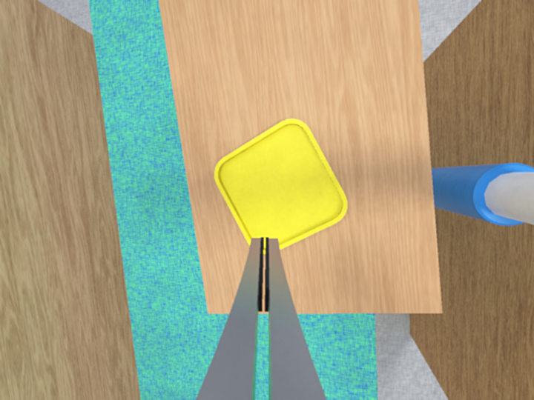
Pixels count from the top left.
1. In the direction the gripper is pointing, how far off is the tray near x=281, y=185?
27.4 centimeters
2. Sideways, where's the tray compared to the fingertips?
2.7 centimeters to the right
3. From the gripper's perspective, how far above or below its aim is pixel x=302, y=15?
20.3 centimeters up
4. Calculate the tool-frame translation, excluding approach, that aligns the gripper with pixel x=350, y=374.
15.4 centimeters to the right / 38.4 centimeters down
5. How far is pixel x=302, y=15 displaced sideways from the gripper fingers?
5.9 centimeters to the right
6. sideways offset pixel x=358, y=281 vs gripper
16.1 centimeters to the right
